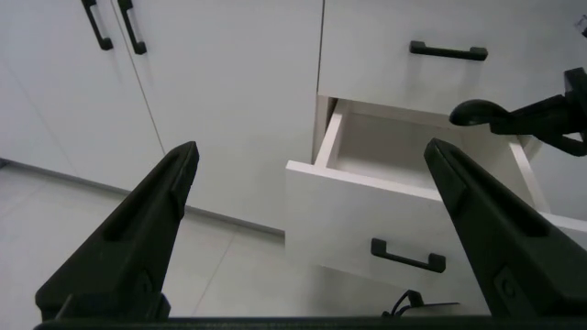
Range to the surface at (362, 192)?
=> 38.3 cm
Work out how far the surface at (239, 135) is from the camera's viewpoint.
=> 64.5 cm
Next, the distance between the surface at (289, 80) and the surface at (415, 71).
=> 20.9 cm
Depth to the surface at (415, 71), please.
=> 46.8 cm
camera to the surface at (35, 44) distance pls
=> 64.2 cm
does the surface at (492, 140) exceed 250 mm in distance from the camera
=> yes
